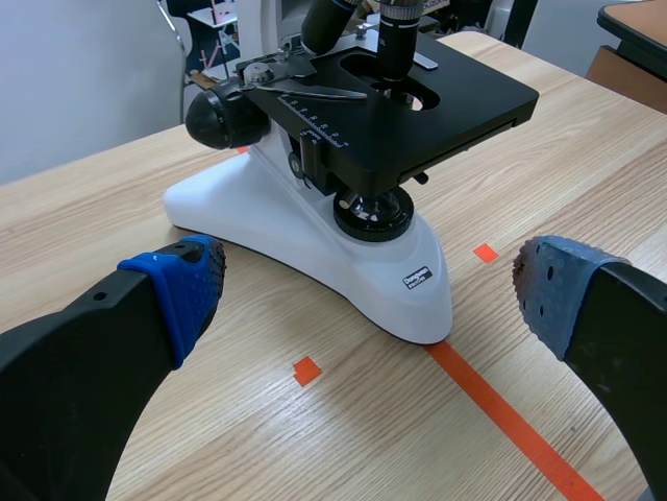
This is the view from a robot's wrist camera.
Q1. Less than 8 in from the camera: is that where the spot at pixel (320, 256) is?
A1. no

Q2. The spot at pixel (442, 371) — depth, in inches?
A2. around 13.0 in

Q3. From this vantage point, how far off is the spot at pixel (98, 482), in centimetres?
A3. around 7.7 cm

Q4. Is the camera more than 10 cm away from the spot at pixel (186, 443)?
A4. yes

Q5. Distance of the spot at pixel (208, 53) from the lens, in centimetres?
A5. around 122.5 cm

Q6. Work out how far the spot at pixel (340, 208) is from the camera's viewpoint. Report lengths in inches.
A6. around 12.8 in

